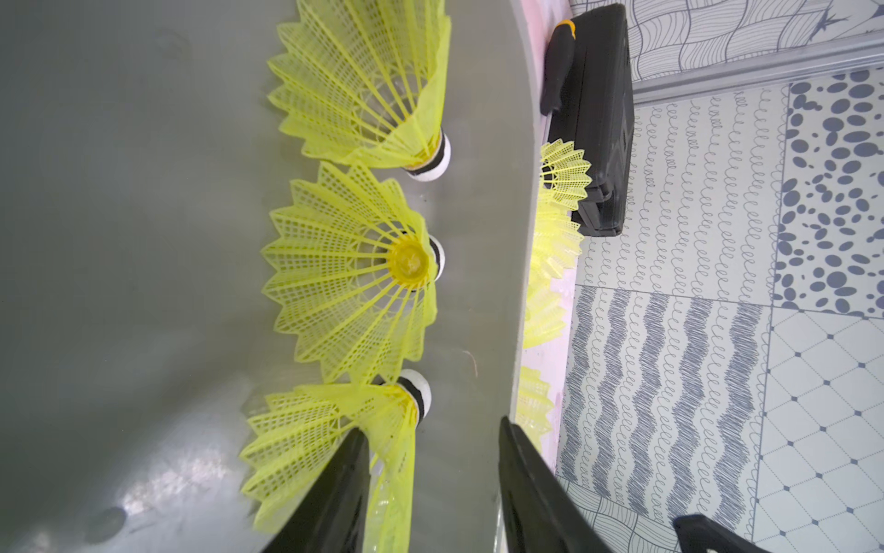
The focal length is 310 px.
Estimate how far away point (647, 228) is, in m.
0.556
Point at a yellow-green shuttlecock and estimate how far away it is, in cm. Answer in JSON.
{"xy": [566, 179], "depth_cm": 25.8}
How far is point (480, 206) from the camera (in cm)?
15.6
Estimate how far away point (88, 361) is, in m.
0.074
